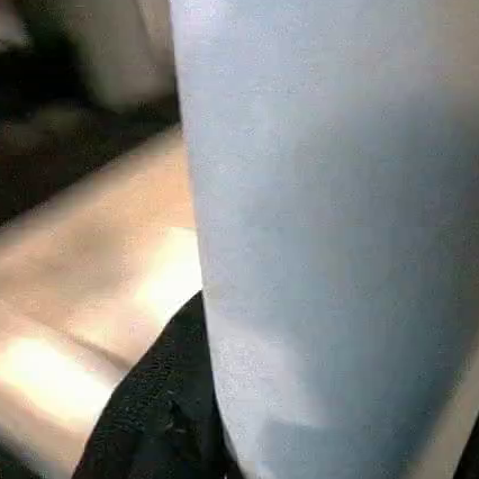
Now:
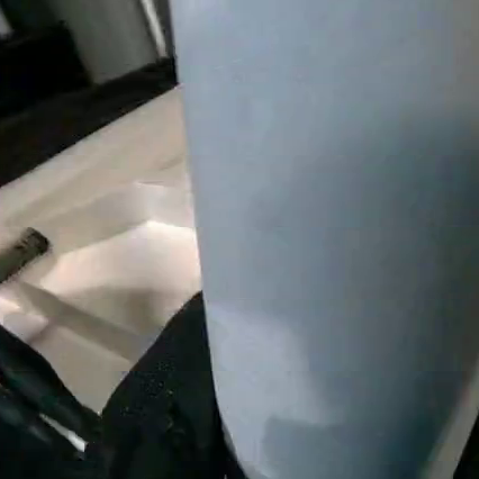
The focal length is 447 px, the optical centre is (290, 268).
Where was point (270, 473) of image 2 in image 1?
moved
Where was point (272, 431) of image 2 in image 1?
moved
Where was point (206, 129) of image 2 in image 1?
moved
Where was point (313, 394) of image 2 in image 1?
moved
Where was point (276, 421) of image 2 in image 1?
moved
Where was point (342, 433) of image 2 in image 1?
moved
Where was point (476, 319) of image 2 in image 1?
on the gripper
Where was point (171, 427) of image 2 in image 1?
on the gripper
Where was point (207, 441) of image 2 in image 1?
on the gripper
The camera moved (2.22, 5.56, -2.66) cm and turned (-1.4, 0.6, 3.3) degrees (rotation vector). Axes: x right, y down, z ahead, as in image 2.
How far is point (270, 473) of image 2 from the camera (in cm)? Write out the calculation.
Same point in image 1: it moved, so can't triangulate
Depth by eye ≈ 6.8 cm
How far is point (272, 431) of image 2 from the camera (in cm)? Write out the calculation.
Same point in image 1: it moved, so can't triangulate
Depth by eye ≈ 6.3 cm
